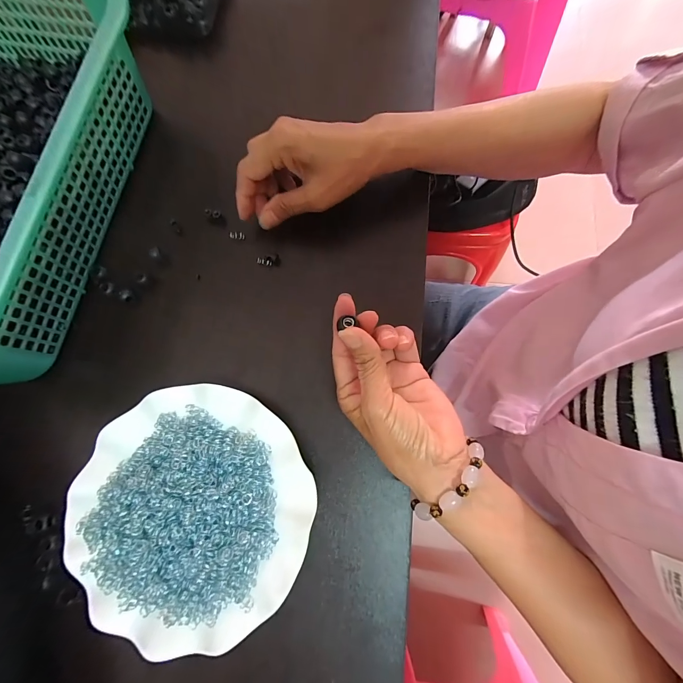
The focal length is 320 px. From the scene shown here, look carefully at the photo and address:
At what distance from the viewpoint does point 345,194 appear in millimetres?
278

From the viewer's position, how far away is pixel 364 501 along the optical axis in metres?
0.26

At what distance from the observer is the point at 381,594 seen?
0.812ft

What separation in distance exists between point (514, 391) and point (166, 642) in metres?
0.33

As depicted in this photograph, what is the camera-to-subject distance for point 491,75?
3.960 feet

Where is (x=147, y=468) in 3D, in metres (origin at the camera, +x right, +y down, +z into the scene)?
(-0.149, 0.097, 0.247)

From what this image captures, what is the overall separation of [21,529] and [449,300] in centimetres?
51.0

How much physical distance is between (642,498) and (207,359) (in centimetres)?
31.6

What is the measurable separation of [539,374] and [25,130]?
55.8 cm

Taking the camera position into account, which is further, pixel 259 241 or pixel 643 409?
pixel 259 241

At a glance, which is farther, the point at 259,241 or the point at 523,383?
the point at 259,241

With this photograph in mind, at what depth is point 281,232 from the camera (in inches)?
12.78

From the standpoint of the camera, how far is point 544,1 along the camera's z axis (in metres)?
0.85

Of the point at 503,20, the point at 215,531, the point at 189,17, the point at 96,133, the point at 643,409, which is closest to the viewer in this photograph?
the point at 643,409

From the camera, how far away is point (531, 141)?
28.8 centimetres

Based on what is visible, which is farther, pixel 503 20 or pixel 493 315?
pixel 503 20

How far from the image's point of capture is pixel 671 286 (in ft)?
0.59

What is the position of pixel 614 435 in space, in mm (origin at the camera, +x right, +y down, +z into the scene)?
(151, 52, 178)

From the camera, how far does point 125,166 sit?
0.33 metres

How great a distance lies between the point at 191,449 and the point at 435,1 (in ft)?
1.74

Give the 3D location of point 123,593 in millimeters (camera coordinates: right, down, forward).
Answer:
(-159, 184, 234)

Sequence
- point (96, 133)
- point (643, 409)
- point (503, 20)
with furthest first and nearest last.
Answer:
point (503, 20)
point (96, 133)
point (643, 409)

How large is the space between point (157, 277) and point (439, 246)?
54.4cm
